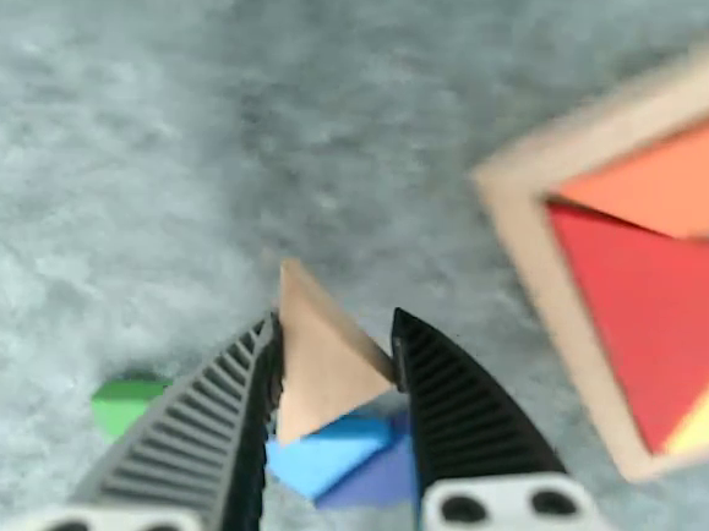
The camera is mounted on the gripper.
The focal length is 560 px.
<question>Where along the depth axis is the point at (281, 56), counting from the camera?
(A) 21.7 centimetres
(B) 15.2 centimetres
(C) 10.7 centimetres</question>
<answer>C</answer>
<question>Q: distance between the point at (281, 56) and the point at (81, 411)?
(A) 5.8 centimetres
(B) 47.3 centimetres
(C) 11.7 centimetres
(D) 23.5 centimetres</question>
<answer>C</answer>
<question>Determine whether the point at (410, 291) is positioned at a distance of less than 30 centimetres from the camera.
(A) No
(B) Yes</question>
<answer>B</answer>
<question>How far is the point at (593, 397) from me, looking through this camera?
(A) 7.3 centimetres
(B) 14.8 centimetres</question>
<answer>B</answer>
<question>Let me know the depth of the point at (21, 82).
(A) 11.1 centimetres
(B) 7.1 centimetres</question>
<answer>A</answer>
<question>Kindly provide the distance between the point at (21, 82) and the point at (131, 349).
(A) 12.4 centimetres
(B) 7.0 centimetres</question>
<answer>B</answer>
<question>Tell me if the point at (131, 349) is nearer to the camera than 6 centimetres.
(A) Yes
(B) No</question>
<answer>B</answer>
